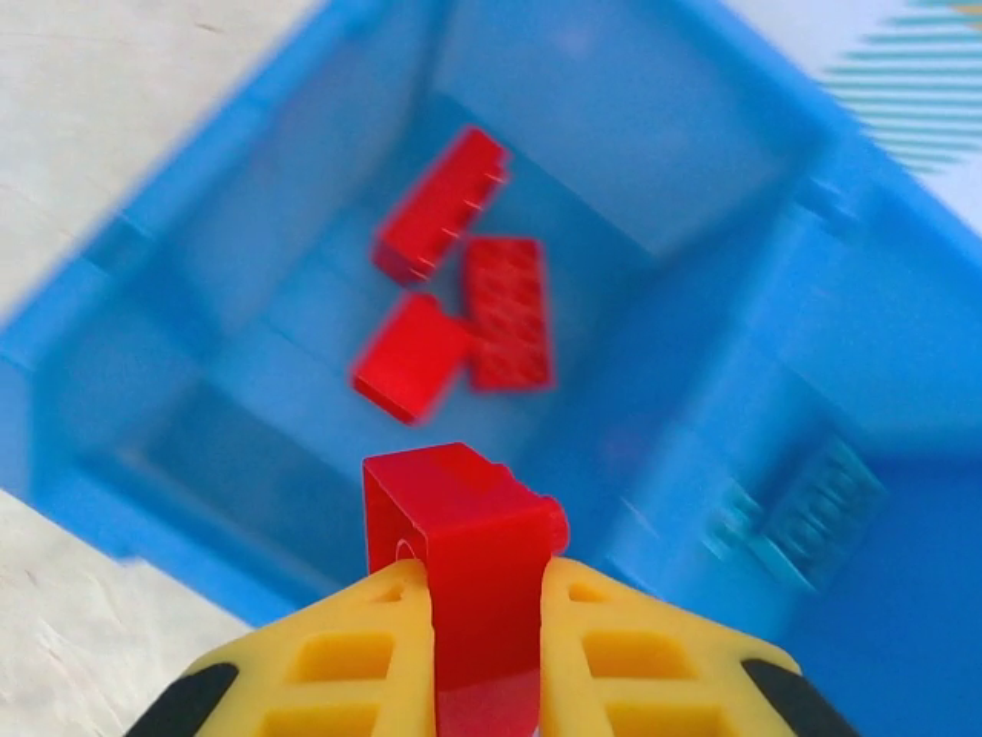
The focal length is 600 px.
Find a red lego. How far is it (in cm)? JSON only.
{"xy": [448, 198], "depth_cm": 23.6}
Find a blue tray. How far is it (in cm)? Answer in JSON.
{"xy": [209, 287], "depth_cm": 18.0}
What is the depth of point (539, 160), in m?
0.28
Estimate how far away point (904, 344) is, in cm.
24.9
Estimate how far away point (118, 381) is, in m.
0.17
